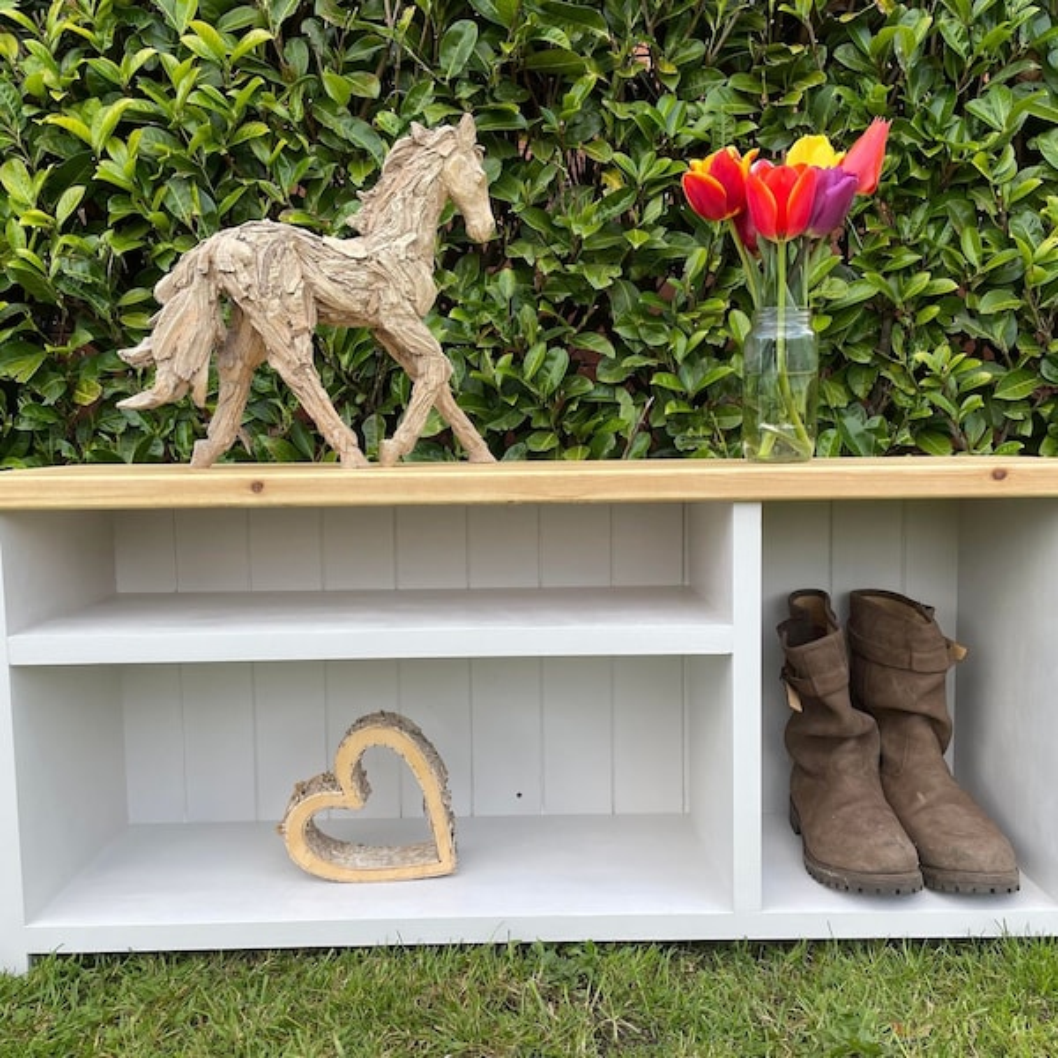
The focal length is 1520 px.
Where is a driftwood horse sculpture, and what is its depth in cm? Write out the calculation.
Location: (321, 291)
Opposite edges: (134, 408), (487, 200)
Span in the image = √((487 - 134)² + (408 - 200)²) = 410 px
True span ≈ 38.7 cm
Distance = focal length · true span / span in the image = 1520 · 38.7 / 410 = 143.5 cm
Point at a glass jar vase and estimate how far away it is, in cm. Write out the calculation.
Location: (780, 387)
Opposite edges: (778, 461), (783, 307)
Span in the image = √((783 - 778)² + (461 - 307)²) = 154 px
True span ≈ 14.8 cm
Distance = focal length · true span / span in the image = 1520 · 14.8 / 154 = 146.1 cm
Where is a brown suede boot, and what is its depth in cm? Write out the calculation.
Location: (919, 743)
Opposite edges: (870, 591), (972, 891)
Span in the image = √((972 - 870)² + (891 - 591)²) = 317 px
True span ≈ 31.3 cm
Distance = focal length · true span / span in the image = 1520 · 31.3 / 317 = 150.1 cm
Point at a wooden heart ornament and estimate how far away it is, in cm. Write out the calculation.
Location: (357, 796)
Opposite edges: (309, 871), (432, 748)
Span in the image = √((432 - 309)² + (871 - 748)²) = 174 px
True span ≈ 17.1 cm
Distance = focal length · true span / span in the image = 1520 · 17.1 / 174 = 149.4 cm
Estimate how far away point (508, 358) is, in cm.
162.8
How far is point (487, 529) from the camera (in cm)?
167.4
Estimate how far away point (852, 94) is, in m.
1.62
